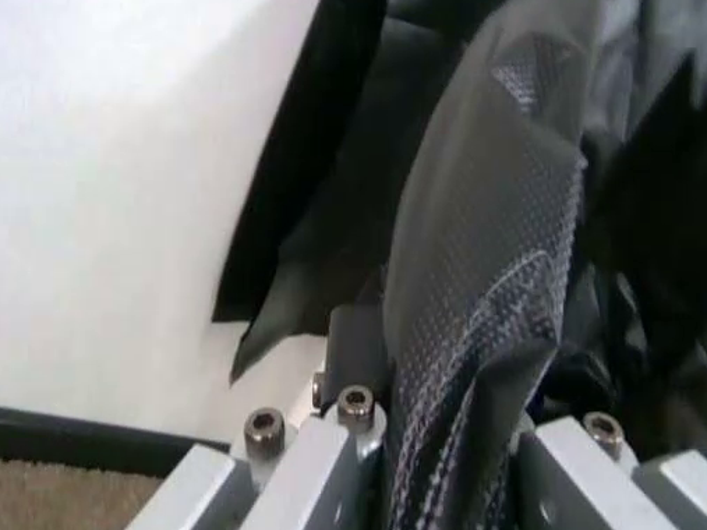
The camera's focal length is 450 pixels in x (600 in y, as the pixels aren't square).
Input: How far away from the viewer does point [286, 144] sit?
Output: 31.6 cm
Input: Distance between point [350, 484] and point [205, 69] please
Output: 25.3 cm
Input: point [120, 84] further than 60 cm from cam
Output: nope
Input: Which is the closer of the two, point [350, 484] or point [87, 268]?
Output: point [350, 484]
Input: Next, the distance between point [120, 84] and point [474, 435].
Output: 27.4 cm
